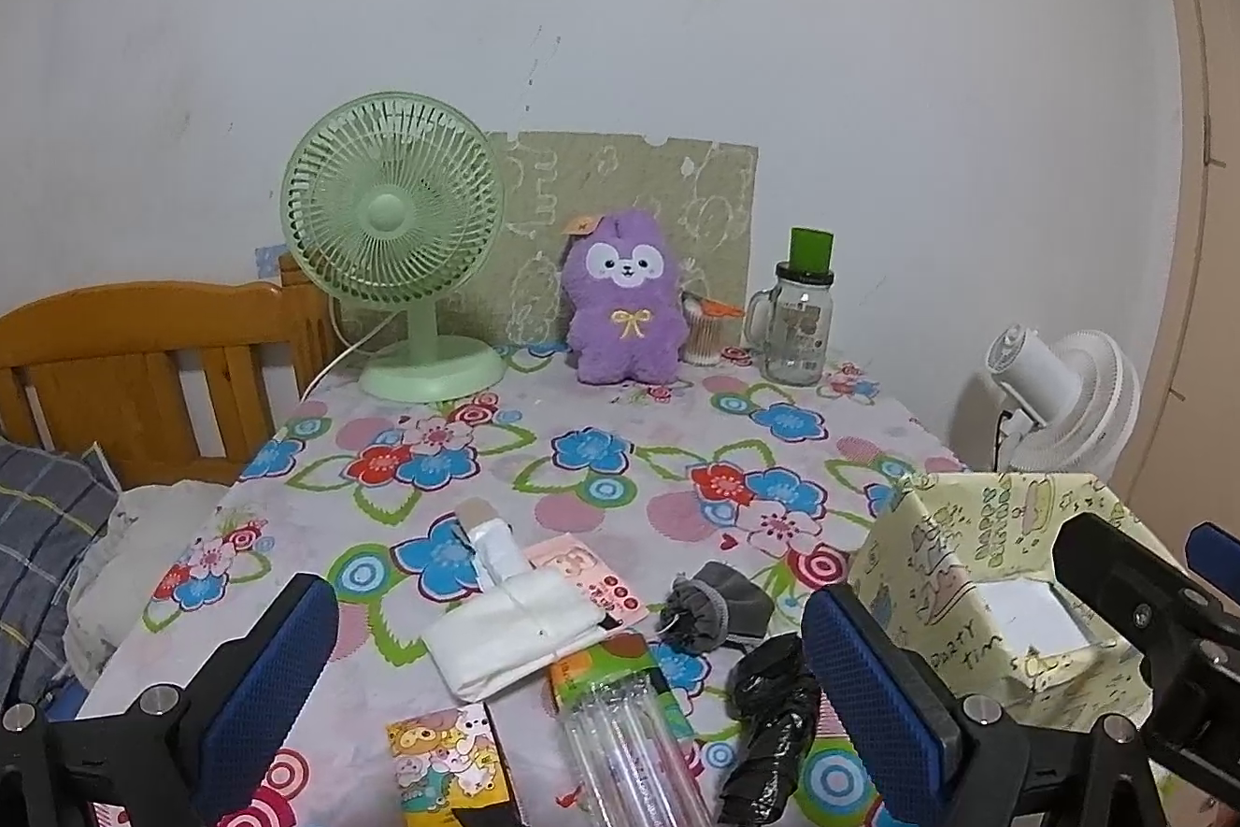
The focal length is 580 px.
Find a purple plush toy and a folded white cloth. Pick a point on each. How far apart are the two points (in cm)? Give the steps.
Purple plush toy: pixel (627, 302), depth ≈ 63.6 cm
Folded white cloth: pixel (515, 634), depth ≈ 27.4 cm
Difference across the image ≈ 25.5 cm
Depth difference = 63.6 - 27.4 = 36.2 cm
Total distance = √(difference across the image² + depth difference²) = √(25.5² + 36.2²) = 44.3 cm
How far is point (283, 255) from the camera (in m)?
0.675
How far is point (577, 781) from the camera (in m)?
0.234
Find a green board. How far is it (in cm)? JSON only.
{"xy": [639, 194], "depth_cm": 70.0}
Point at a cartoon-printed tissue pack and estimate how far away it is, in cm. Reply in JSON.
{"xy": [456, 778], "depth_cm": 21.2}
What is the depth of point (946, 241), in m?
0.722
